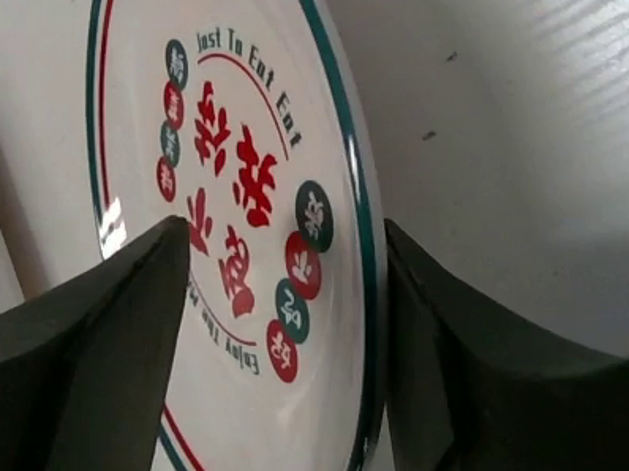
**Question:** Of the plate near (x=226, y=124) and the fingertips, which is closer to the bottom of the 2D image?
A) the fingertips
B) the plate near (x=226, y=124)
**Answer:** A

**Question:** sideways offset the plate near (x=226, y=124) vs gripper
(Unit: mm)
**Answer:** Left by 17 mm.

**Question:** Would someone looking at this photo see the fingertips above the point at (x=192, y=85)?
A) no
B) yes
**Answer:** A

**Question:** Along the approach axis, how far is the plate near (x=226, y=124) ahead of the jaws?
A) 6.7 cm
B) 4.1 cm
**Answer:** B

